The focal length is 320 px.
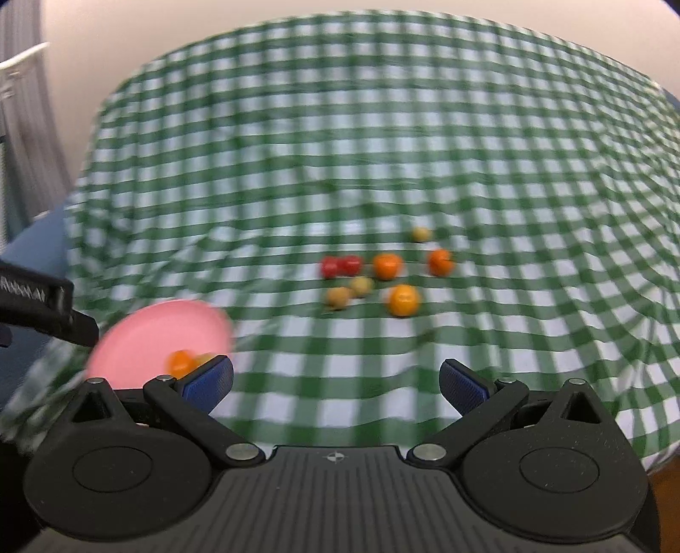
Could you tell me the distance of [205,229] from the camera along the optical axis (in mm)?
576

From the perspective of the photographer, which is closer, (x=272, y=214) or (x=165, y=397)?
(x=165, y=397)

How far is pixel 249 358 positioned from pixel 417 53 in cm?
67.5

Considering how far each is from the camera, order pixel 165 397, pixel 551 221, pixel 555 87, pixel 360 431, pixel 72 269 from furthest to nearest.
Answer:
pixel 555 87 → pixel 551 221 → pixel 72 269 → pixel 360 431 → pixel 165 397

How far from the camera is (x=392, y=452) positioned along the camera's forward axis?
58 millimetres

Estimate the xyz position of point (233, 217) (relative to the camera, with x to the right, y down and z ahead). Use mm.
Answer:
(-201, -133, 592)

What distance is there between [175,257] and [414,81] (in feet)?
1.936

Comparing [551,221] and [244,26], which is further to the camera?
[244,26]

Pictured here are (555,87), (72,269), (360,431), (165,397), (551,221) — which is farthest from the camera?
(555,87)

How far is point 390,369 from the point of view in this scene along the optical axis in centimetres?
31.8

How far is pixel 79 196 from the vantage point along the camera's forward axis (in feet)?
1.500

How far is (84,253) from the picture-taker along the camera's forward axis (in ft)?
1.374

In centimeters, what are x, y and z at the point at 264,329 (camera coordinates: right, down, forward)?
(-8.9, 5.5, 38.4)

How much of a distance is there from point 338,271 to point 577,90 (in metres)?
0.755

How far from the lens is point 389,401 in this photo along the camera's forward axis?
280 millimetres

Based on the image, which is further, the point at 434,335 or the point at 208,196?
the point at 208,196

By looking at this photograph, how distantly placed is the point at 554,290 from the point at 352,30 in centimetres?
63.9

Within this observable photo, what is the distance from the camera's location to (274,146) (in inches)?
22.85

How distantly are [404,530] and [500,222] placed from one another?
0.548 metres

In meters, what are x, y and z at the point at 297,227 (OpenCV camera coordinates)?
(-0.071, -0.103, 0.567)

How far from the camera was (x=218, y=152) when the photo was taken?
0.582 metres

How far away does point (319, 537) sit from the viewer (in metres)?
0.036

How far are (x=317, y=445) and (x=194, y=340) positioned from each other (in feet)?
0.677
